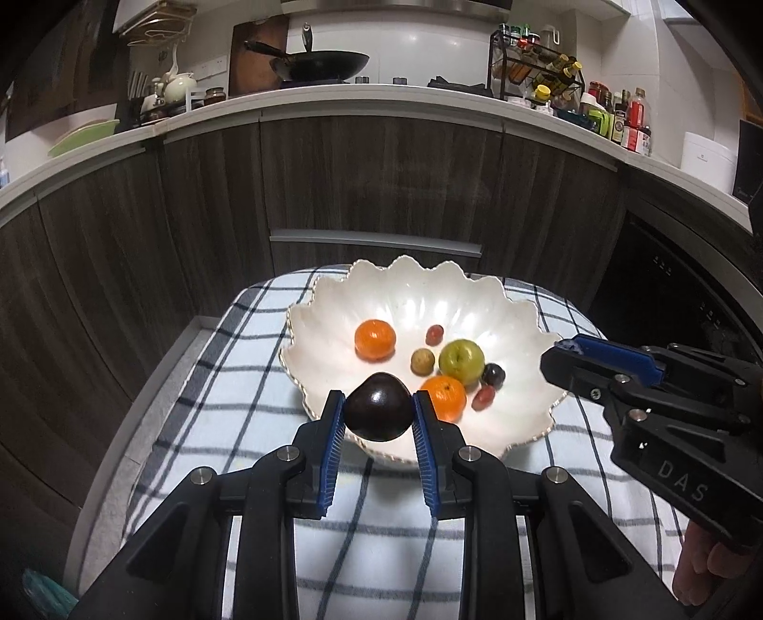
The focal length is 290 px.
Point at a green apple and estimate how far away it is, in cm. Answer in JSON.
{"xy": [461, 360], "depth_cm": 27.5}
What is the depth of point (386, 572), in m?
0.158
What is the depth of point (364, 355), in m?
0.323
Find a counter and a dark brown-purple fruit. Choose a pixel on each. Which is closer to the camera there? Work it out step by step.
Counter: pixel (381, 100), depth ≈ 51.5 cm
Dark brown-purple fruit: pixel (377, 411), depth ≈ 10.5 cm
Compare the depths: 10.5 < 51.5
Answer: dark brown-purple fruit
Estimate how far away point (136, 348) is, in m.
0.666
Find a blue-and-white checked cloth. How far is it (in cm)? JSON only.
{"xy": [228, 382], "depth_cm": 28.6}
